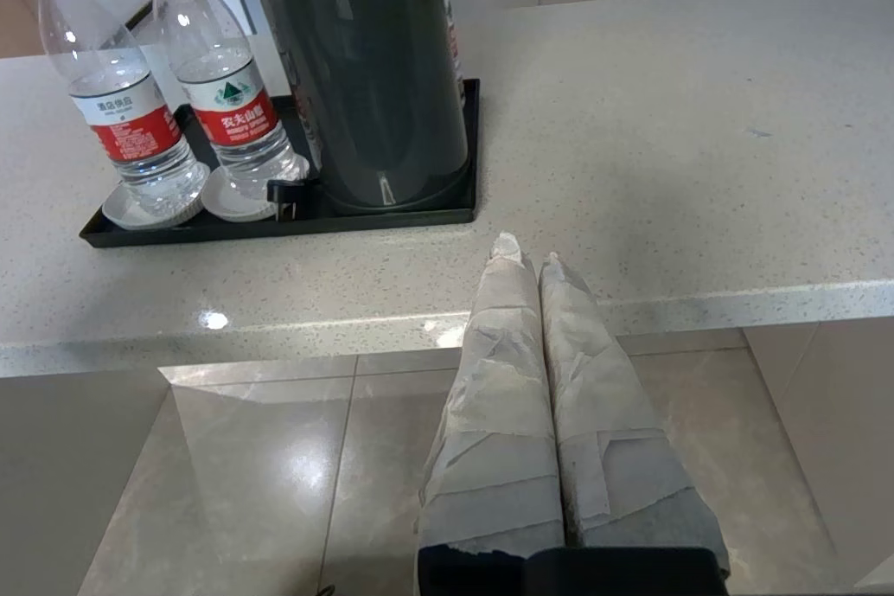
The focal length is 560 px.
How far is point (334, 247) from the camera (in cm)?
44.4
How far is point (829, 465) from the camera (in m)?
1.054
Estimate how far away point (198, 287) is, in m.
0.421
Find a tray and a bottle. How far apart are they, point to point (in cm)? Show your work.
Tray: at (203, 230), depth ≈ 44.8 cm
Bottle: at (211, 59), depth ≈ 42.3 cm
Offset in the image plane ≈ 12.9 cm
Depth offset = 44.8 − 42.3 = 2.5 cm
Total distance = √(offset in the image plane² + depth offset²) = √(12.9² + 2.5²) = 13.1 cm
